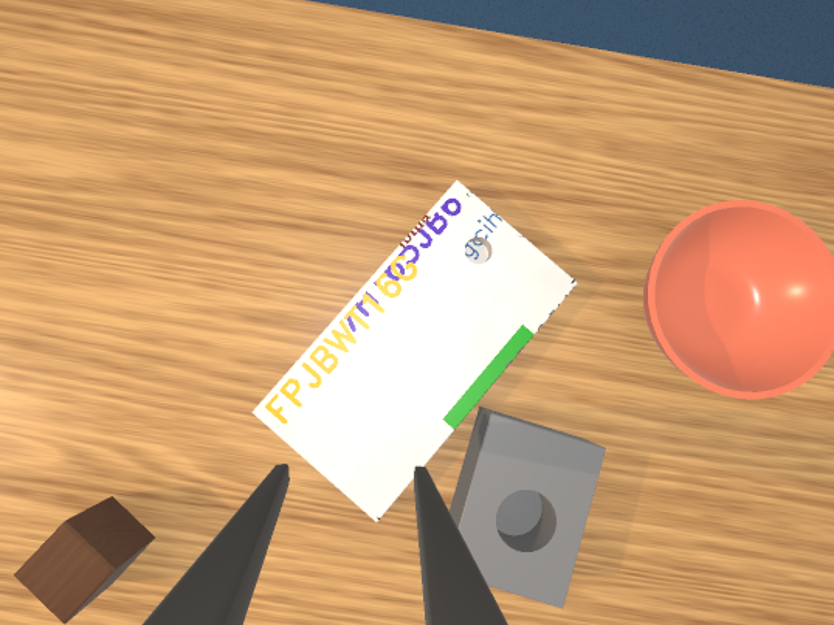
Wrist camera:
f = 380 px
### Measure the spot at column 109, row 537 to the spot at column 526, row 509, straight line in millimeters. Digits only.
181

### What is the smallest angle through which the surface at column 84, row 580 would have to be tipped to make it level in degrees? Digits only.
0

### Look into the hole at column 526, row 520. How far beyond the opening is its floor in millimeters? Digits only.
15

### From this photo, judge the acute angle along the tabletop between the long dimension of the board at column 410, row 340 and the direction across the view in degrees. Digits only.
49

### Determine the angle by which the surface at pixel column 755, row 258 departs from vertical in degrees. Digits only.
44

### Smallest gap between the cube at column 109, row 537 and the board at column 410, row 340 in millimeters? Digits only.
75

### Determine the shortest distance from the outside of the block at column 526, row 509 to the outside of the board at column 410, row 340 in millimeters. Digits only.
5

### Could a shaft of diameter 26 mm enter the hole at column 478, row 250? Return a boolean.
false

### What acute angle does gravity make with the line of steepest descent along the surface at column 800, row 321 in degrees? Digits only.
32

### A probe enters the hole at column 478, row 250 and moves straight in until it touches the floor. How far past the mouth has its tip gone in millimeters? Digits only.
7

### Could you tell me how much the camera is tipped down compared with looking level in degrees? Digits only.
82

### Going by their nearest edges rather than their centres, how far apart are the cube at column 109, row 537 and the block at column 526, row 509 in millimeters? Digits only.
132

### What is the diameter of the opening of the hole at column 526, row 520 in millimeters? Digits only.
26

